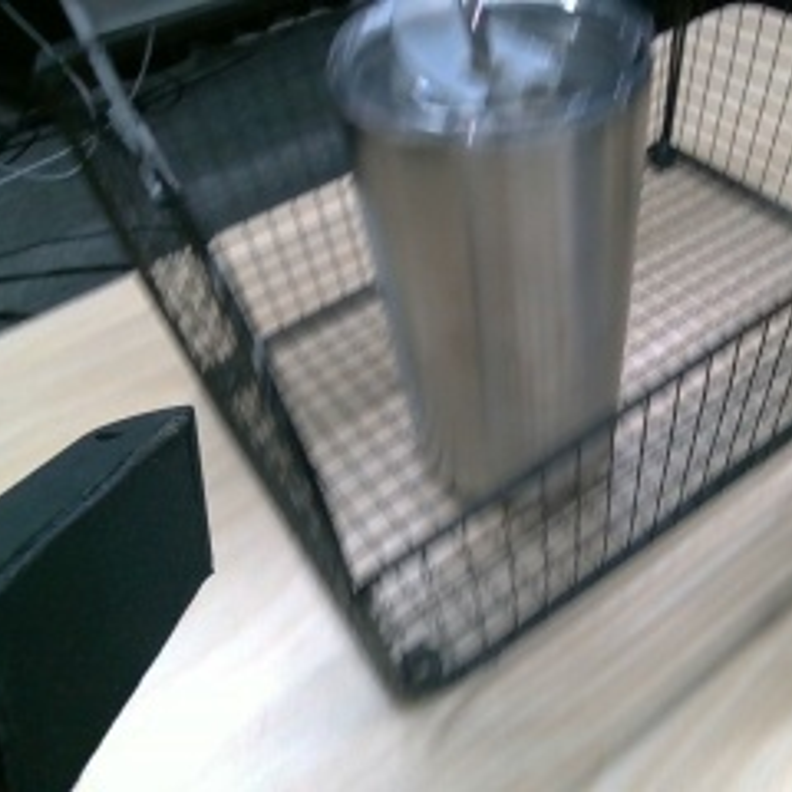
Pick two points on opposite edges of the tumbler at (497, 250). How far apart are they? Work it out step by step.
Actual span ≈ 7.7 cm
Endpoints: (374, 250), (631, 250)
Span in pixels = 631 − 374 = 257 px
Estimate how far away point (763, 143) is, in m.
0.469
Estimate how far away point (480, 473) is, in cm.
27.6
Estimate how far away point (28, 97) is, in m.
1.846
